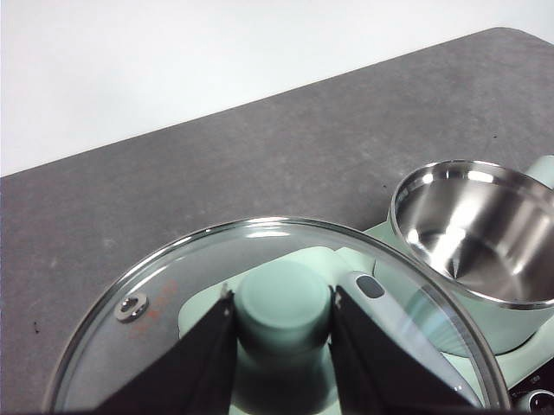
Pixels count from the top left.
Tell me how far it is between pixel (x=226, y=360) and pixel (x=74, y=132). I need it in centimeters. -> 59.6 centimetres.
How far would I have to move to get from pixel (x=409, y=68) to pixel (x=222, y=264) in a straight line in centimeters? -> 72.2 centimetres.
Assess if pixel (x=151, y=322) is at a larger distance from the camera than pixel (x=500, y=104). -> No.
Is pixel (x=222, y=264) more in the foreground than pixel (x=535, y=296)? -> Yes.
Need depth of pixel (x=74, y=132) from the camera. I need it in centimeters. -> 58.9 centimetres.
